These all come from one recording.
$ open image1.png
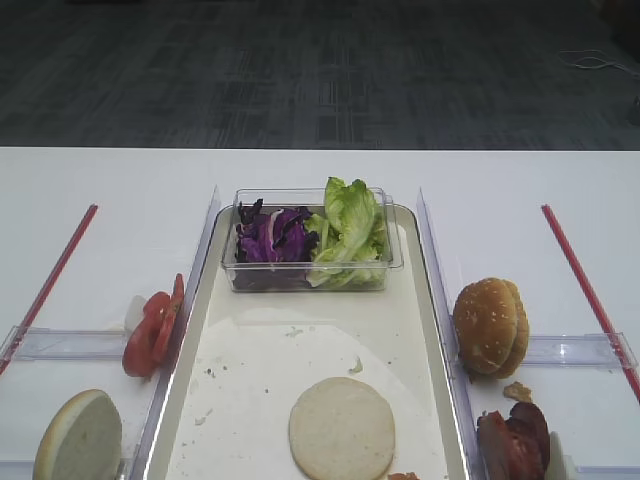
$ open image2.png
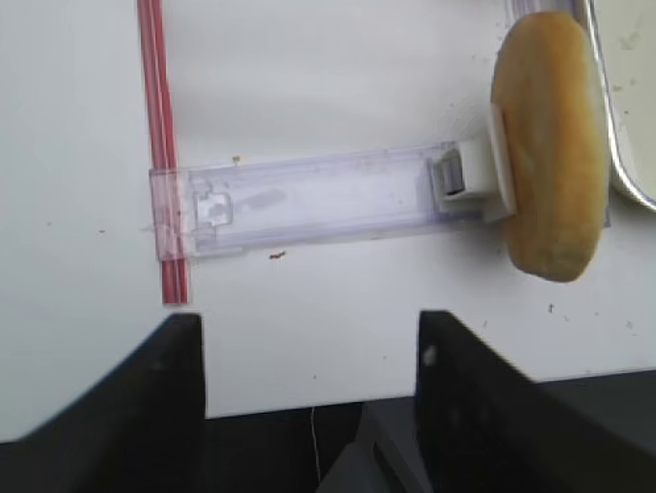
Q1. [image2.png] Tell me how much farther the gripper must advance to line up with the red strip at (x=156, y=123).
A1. 175 millimetres

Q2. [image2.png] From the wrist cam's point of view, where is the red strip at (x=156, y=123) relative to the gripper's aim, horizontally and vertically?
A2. Left 66 millimetres, up 2 millimetres

